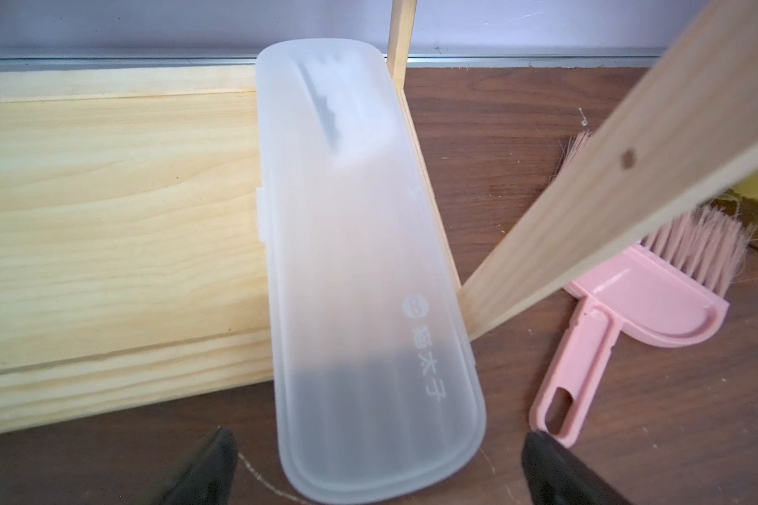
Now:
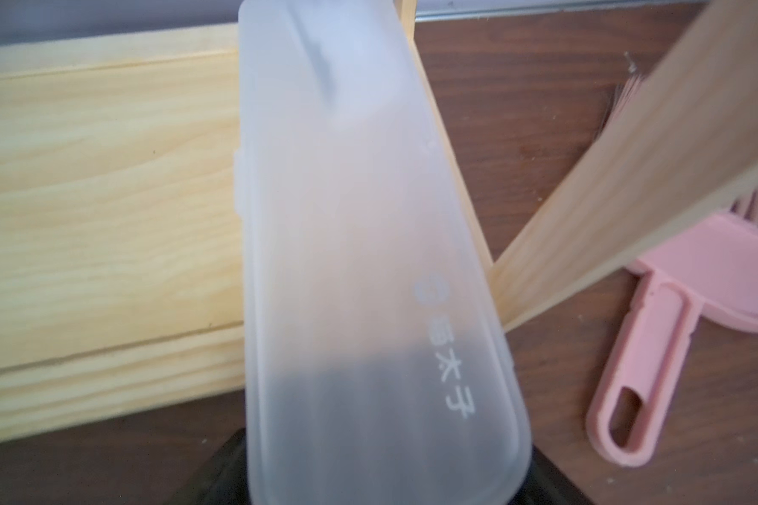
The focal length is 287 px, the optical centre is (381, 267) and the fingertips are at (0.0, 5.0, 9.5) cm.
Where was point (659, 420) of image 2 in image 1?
[583, 413]
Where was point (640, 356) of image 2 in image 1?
[573, 363]
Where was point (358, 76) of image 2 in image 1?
[356, 123]
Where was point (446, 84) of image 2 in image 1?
[430, 126]
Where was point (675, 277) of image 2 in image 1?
[604, 301]
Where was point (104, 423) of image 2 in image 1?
[135, 410]
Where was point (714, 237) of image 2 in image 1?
[636, 270]
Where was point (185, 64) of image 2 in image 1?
[203, 98]
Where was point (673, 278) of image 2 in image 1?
[602, 302]
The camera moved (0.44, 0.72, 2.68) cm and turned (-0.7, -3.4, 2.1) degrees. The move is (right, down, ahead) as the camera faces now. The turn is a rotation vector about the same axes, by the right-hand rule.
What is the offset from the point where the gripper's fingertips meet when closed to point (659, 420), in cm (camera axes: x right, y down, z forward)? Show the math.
Match in image 1: (583, 413)
Lens distortion: small
Without the rotation = (583, 413) rotated by (0.7, 3.4, -2.1) degrees = (614, 407)
Disparity in x = 614 - 659 = -45 px
Pixels from centre = 614 - 381 = 233 px
Depth = (focal length * move right - pixels from centre * move ahead) / disparity = (287 * 0.44 - 233 * 2.68) / (-45) = (126.28 - 624.44) / (-45) = -498.16 / (-45) = 11.1 cm
Right of the camera: about 10.8 cm
Down from the camera: about 5.5 cm
From the fingertips = (right, down, depth) - fingertips = (10.8, 5.5, 11.1) - (0.0, 5.0, 9.5) = (10.8, 0.5, 1.6) cm
Would the fingertips close on that exact spot? no
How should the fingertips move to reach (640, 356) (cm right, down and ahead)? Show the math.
Match in image 1: (573, 363)
Lens distortion: small
Without the rotation = (573, 363) rotated by (0.7, 3.4, -2.1) degrees = (601, 356)
Disparity in x = 601 - 640 = -39 px
Pixels from centre = 601 - 381 = 220 px
Depth = (focal length * move right - pixels from centre * move ahead) / disparity = (287 * 0.44 - 220 * 2.68) / (-39) = (126.28 - 589.6) / (-39) = -463.32 / (-39) = 11.9 cm
Right of the camera: about 10.8 cm
Down from the camera: about 3.4 cm
From the fingertips = (right, down, depth) - fingertips = (10.8, 3.4, 11.9) - (0.0, 5.0, 9.5) = (10.8, -1.6, 2.4) cm
Would the fingertips close on that exact spot? no
